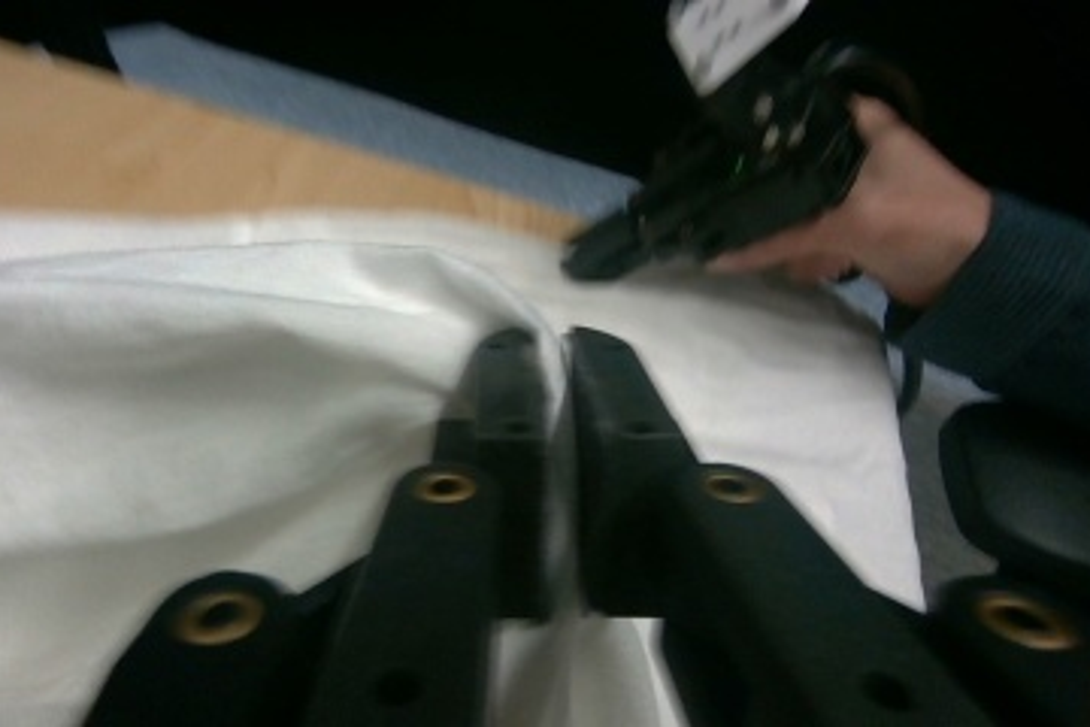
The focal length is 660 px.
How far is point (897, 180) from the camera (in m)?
0.281
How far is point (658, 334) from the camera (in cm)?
31.6
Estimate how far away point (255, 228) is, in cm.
35.4
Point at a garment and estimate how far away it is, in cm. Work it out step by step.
Pixel: (1024, 325)
Opposite edges: (1002, 391), (1070, 220)
Apparent size = √((1070 - 1002)² + (391 - 220)²) = 184 px
Real size ≈ 7.6 cm
Distance from the camera = focal length · real size / apparent size = 660 · 7.6 / 184 = 27.3 cm
